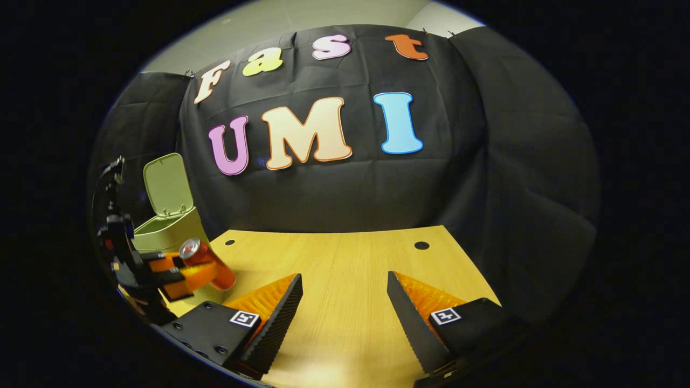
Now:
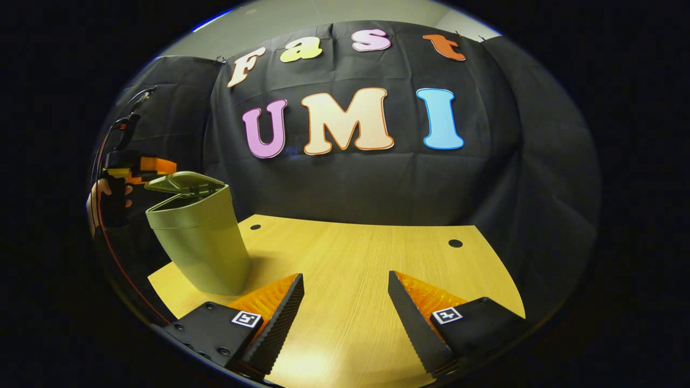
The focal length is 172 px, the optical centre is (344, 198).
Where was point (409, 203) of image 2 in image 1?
[373, 209]
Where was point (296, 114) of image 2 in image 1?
[257, 130]
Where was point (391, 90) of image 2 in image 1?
[348, 98]
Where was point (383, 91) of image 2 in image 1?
[339, 100]
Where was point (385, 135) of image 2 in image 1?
[343, 145]
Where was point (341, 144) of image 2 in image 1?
[301, 157]
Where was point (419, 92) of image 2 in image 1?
[376, 98]
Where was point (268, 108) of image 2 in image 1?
[231, 124]
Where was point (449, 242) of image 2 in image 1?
[415, 245]
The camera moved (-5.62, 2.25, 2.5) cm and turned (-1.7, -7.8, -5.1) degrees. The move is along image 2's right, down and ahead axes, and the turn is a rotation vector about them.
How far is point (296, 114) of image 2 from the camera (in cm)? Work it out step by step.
Match in image 1: (257, 130)
Lens distortion: too large to triangulate
Depth ≈ 69.0 cm
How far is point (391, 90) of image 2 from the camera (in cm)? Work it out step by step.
Match in image 1: (348, 98)
Lens distortion: too large to triangulate
Depth ≈ 56.8 cm
